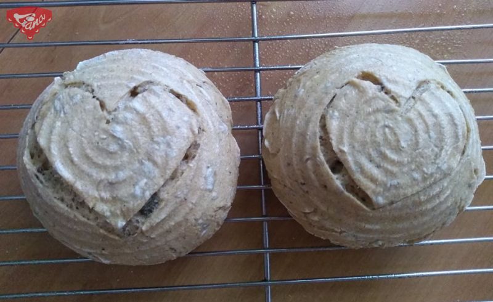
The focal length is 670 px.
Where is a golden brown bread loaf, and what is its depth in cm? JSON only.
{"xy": [130, 158], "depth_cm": 50.4}
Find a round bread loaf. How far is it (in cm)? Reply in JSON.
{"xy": [372, 147], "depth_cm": 51.1}
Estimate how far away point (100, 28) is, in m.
0.649
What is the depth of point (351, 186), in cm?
52.3
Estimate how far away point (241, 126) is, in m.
0.626
